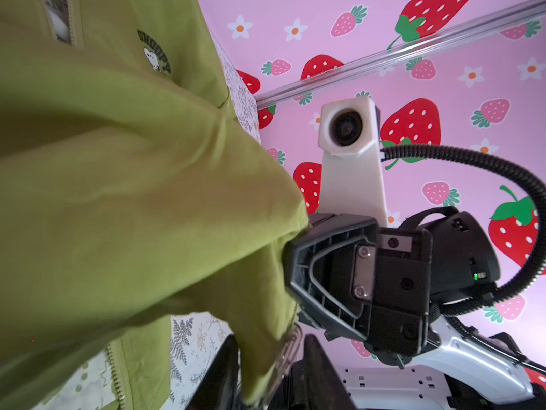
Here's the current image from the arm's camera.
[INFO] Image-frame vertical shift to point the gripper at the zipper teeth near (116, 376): down
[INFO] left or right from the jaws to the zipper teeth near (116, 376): left
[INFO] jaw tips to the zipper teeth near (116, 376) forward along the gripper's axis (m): 0.056
